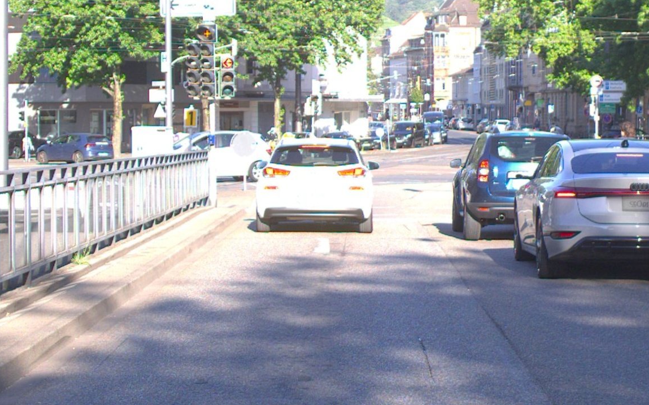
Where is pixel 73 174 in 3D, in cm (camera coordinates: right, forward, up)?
(-232, 1790, 26)

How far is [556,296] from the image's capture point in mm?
18421

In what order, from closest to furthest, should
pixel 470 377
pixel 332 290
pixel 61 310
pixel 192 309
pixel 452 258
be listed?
1. pixel 470 377
2. pixel 61 310
3. pixel 192 309
4. pixel 332 290
5. pixel 452 258

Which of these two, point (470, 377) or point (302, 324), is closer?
point (470, 377)

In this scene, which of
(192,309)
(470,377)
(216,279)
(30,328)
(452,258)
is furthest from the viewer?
(452,258)

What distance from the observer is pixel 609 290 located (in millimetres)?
19079

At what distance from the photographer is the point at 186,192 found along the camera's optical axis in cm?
2866

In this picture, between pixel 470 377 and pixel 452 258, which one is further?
pixel 452 258

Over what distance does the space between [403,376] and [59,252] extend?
19.0 ft

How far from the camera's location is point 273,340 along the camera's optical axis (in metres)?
14.2

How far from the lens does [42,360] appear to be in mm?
12282

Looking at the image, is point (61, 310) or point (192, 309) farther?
point (192, 309)

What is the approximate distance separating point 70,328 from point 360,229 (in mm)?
16477

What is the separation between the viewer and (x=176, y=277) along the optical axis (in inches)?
790

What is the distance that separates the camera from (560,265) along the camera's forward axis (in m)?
20.3

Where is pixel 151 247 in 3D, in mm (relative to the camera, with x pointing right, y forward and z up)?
(-2023, 22649, -521)

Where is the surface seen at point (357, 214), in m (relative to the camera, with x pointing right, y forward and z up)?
(0.50, 29.10, -0.18)

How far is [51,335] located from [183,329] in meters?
1.83

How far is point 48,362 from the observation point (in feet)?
40.8

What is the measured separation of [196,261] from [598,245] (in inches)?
207

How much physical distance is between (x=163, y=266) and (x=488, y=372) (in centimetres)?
788

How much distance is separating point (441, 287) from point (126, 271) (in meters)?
3.10

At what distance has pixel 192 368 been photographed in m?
12.6
